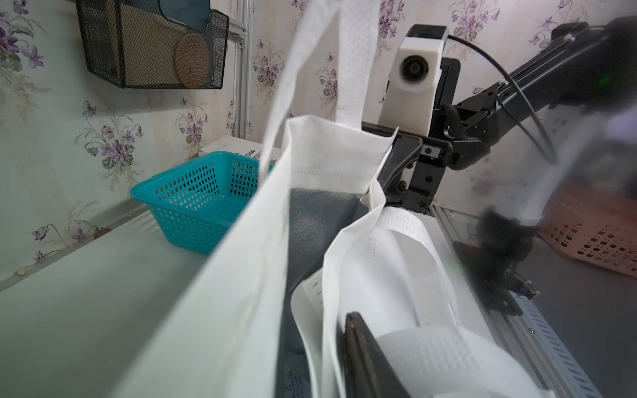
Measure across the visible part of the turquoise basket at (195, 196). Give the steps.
Actual size ~ 24.7 cm
Opposite edges: (161, 229), (247, 157)
Size in pixels = sqrt((247 - 161)**2 + (229 - 157)**2) = 112 px
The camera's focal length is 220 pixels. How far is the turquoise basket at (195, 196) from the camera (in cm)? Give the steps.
Distance from the camera = focal length * actual size / size in pixels = 220 * 24.7 / 112 = 48.5 cm
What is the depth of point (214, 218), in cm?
33.2
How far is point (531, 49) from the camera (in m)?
0.603
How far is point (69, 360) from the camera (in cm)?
24.5
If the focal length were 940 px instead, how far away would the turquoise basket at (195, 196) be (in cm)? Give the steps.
Distance from the camera = focal length * actual size / size in pixels = 940 * 24.7 / 112 = 207.3 cm
